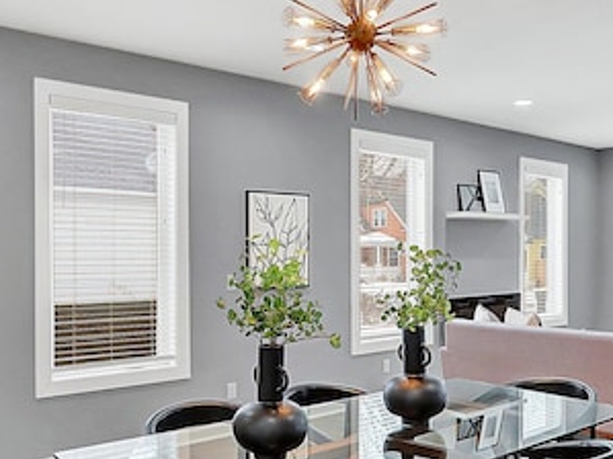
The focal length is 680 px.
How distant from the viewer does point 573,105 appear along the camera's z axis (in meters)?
5.79

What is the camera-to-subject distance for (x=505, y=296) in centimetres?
677

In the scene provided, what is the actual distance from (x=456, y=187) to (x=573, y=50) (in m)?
2.25

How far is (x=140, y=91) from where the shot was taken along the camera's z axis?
442cm

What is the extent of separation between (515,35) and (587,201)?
4.54m

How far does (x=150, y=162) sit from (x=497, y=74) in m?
2.49

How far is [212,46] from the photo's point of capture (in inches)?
167

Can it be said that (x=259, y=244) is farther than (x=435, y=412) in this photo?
Yes

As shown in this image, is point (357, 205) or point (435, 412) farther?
point (357, 205)

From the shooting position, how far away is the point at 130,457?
6.71ft

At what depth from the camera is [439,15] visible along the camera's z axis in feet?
12.1

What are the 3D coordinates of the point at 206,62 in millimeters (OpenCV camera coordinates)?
(-651, -1092, 4587)

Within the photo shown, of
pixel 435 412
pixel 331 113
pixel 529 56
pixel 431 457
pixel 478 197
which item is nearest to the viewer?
pixel 431 457

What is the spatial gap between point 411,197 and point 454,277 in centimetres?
85

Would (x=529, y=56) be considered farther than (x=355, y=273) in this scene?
No

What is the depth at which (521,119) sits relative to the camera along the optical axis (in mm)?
6426

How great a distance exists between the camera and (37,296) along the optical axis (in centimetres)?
397

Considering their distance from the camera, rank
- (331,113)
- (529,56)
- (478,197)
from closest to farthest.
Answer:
(529,56), (331,113), (478,197)

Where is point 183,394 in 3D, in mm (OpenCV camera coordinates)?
(-809, 1101, 4478)

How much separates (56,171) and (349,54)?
7.33ft

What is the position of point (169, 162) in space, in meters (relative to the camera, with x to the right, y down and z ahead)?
(-0.89, -0.43, 4.53)

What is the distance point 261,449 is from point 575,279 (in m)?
6.62

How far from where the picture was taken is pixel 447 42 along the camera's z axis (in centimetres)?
414
